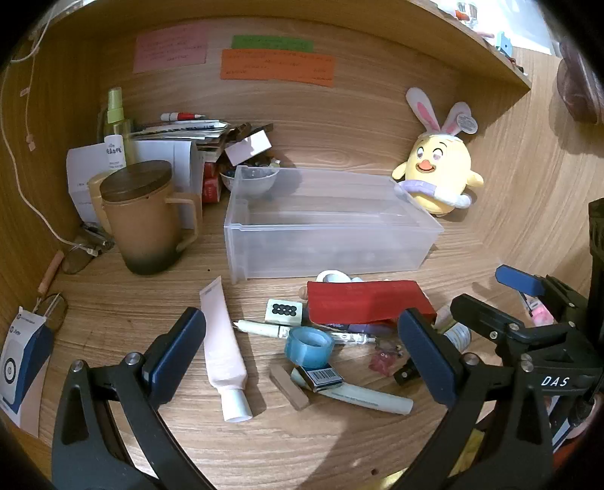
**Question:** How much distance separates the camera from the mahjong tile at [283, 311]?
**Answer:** 209 mm

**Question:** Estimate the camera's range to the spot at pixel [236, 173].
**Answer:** 300 mm

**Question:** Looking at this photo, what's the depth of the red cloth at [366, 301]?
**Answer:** 211 mm

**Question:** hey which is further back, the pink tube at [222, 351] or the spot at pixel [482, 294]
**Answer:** The spot at pixel [482, 294]

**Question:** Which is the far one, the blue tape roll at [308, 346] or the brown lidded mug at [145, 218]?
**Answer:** The brown lidded mug

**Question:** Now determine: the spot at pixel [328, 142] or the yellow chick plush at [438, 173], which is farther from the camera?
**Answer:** The spot at pixel [328, 142]

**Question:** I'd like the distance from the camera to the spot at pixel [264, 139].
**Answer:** 349 mm

